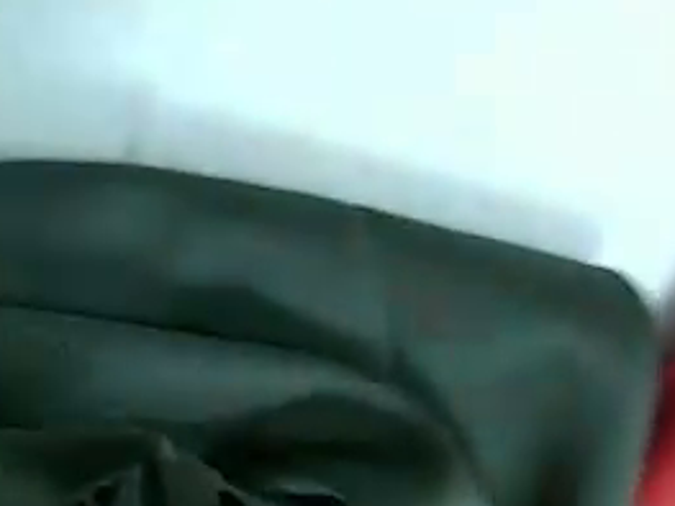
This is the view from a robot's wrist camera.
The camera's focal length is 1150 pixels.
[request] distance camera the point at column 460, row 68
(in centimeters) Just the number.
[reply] 18.3
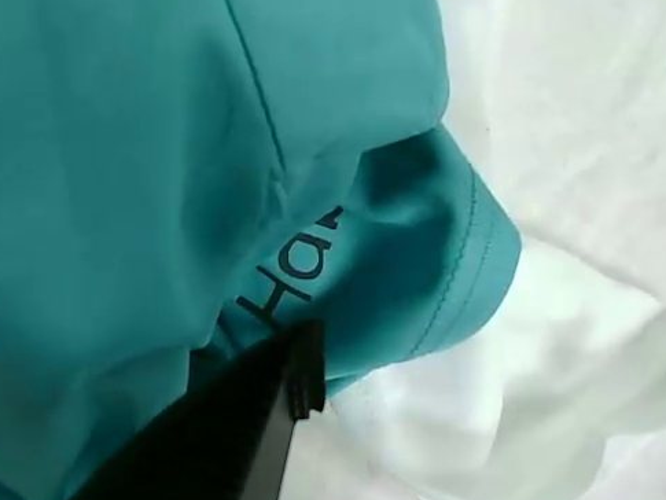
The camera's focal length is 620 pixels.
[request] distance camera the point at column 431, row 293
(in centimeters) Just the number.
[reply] 14.7
